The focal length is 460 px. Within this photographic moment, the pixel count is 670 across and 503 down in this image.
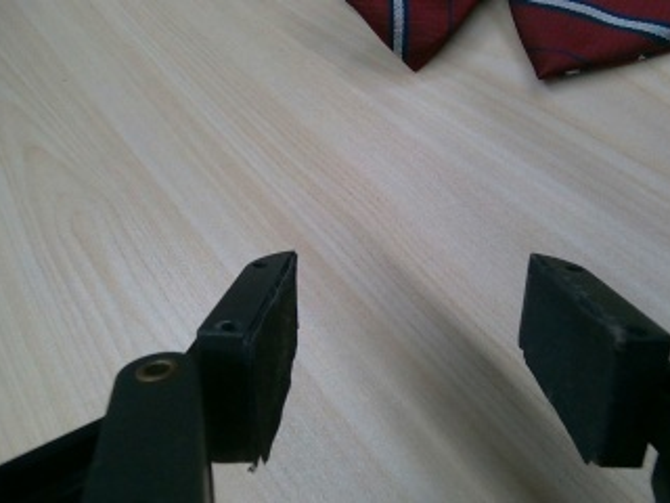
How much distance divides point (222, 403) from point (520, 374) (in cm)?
9.1

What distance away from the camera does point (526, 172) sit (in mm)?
146

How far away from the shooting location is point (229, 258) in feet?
0.550

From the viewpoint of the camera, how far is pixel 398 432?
0.131 meters

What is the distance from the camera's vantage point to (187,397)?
0.061 metres

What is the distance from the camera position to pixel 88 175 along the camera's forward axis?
20.2cm

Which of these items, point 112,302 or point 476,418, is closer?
point 476,418

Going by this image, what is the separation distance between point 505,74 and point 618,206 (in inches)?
2.47

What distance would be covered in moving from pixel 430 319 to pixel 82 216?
0.148 meters

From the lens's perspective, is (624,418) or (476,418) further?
(476,418)

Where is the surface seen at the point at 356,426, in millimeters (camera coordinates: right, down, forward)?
(7, 52, 135)

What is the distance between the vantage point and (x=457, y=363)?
13.3 cm

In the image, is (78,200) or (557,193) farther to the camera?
(78,200)

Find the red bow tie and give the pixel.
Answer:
[551, 26]

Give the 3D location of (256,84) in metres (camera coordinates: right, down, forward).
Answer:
(-0.033, -0.070, 0.193)

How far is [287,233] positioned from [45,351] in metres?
0.102

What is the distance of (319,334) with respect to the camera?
0.148 metres

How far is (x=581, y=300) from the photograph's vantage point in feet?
0.246
